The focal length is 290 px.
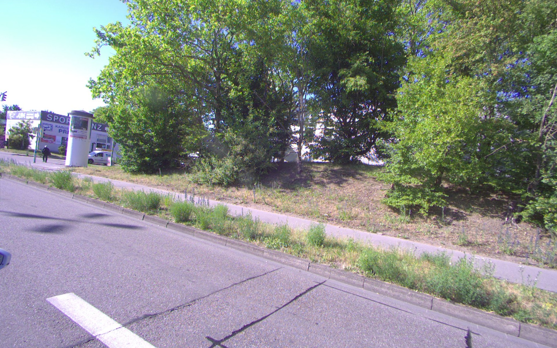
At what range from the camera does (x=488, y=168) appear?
30.0 feet

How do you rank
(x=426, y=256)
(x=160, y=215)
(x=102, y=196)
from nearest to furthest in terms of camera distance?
(x=426, y=256) < (x=160, y=215) < (x=102, y=196)

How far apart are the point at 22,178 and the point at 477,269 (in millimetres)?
17035

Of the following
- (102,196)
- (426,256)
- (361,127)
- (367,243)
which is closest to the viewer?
(426,256)

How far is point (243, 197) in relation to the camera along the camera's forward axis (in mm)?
12001

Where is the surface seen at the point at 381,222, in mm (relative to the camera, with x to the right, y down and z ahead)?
(3345, 1295, 9365)

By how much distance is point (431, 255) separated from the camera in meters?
5.86

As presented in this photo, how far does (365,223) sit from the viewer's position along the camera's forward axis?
9327 mm

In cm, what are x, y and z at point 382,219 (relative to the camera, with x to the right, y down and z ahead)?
(345, 121, 960)

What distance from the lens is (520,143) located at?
29.2 feet

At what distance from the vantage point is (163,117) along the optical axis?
56.8 ft

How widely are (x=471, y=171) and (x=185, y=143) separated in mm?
12756

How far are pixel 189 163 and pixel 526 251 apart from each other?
14.1 meters

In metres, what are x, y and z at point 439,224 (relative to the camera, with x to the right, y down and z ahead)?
(5.08, 1.32, 9.12)

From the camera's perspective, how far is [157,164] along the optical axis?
1675cm

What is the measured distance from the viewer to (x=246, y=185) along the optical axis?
13.8 meters

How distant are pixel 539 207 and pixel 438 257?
422 cm

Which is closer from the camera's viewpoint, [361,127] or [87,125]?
[361,127]

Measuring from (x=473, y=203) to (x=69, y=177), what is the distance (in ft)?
49.0

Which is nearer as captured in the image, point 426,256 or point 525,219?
point 426,256

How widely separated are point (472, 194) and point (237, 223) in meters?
8.75

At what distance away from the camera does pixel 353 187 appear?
40.7 ft

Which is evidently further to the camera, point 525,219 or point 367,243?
point 525,219
